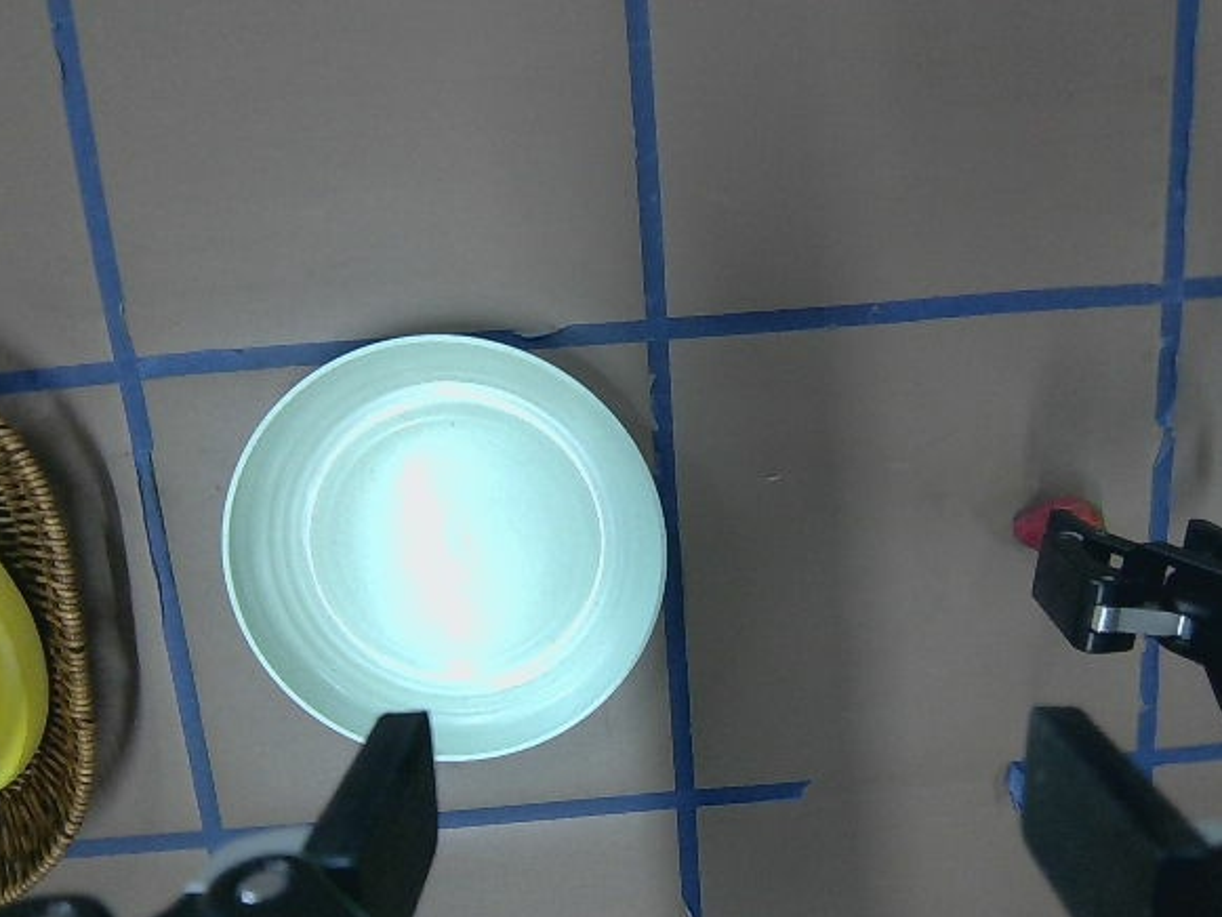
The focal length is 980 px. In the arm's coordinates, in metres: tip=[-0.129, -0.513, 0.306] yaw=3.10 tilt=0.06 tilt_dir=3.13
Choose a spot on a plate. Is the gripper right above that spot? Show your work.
Plate: pixel (444, 543)
Where the gripper would land: (655, 448)
Error right in the image ≈ -0.099 m
Error up in the image ≈ -0.042 m
Image right, in the arm's axes = (cos(yaw), sin(yaw)) = (cos(3.10), sin(3.10)) = (-0.999, 0.042)
Image up, in the arm's axes = (-sin(yaw), cos(yaw)) = (-0.042, -0.999)
Move = error right × image right + error up × image up = -0.099 × (-0.999, 0.042) + (-0.042) × (-0.042, -0.999) = (0.101, 0.038) m
New position = tip + move = (-0.129, -0.513) + (0.101, 0.038) = (-0.028, -0.475) m
Length of the move = √(0.101² + 0.038²) = 0.108 m
Lined up (within 0.02 m)? 0.108 ≥ 0.02, so no
